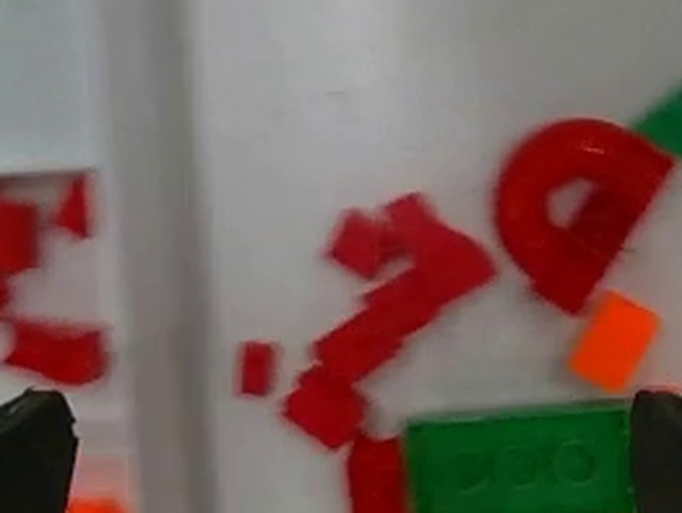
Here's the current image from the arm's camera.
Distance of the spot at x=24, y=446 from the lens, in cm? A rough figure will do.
13 cm
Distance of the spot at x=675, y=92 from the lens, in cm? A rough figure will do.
27 cm
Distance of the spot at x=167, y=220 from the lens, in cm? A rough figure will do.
30 cm
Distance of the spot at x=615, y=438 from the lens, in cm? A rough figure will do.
27 cm
